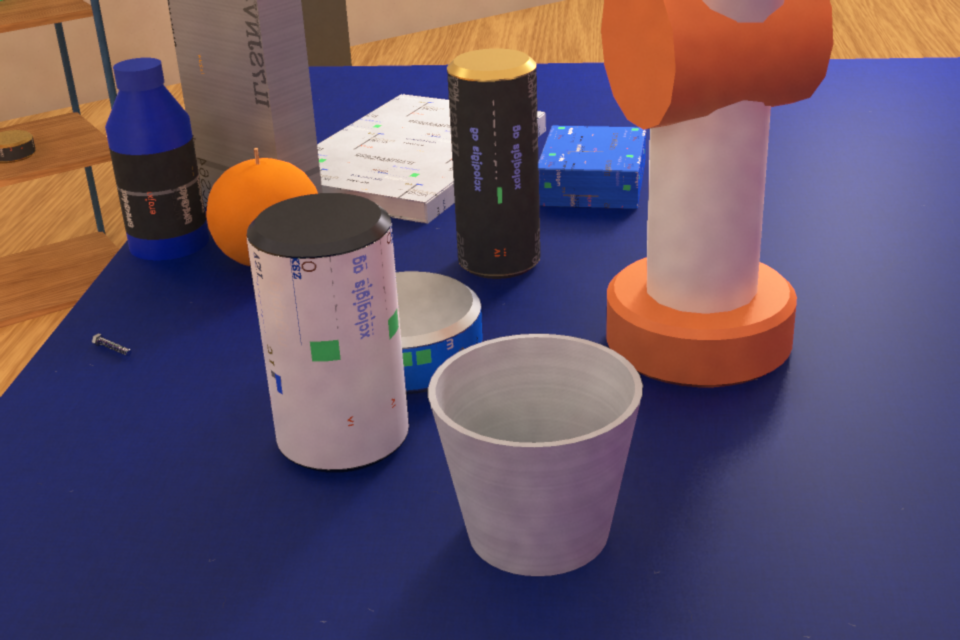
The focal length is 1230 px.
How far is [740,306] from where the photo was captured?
25.62 inches

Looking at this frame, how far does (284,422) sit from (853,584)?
0.268 m

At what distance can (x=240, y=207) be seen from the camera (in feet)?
2.483

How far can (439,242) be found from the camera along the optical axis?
0.821m

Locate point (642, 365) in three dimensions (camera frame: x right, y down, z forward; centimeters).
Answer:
(8.7, 2.4, 65.3)

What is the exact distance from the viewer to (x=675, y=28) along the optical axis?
21.91 inches

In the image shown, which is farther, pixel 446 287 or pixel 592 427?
pixel 446 287

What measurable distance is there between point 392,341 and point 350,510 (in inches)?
3.18

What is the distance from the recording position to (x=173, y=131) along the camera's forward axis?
78.2 centimetres

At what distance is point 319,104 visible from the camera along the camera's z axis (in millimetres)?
1086

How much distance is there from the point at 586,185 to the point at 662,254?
219mm

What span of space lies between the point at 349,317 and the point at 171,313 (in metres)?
0.235

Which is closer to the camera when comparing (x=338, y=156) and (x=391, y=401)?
(x=391, y=401)

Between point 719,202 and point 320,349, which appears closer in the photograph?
point 320,349

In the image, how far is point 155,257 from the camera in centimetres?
81.4

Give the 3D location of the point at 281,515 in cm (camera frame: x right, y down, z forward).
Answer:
(-9.2, 9.0, 56.6)

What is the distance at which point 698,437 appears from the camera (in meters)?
0.607
